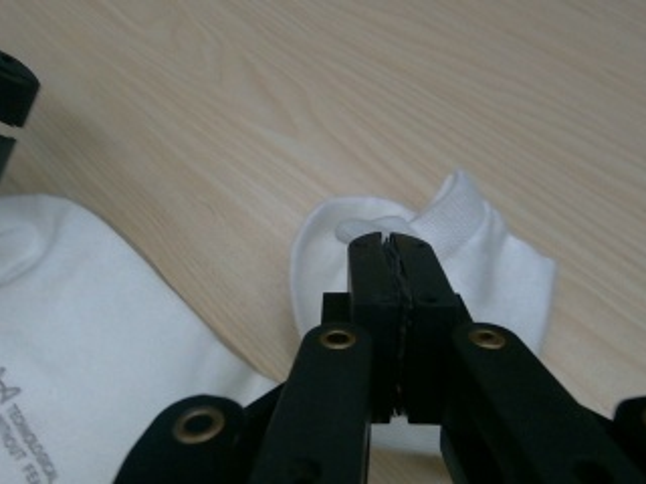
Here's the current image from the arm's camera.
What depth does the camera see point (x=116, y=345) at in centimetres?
14.9 cm, roughly.

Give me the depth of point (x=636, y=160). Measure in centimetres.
I'd estimate 22.5 cm.

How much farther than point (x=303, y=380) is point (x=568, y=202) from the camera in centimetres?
Around 14.5 cm deeper.

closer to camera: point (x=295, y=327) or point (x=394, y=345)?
It looks like point (x=394, y=345) is nearer.

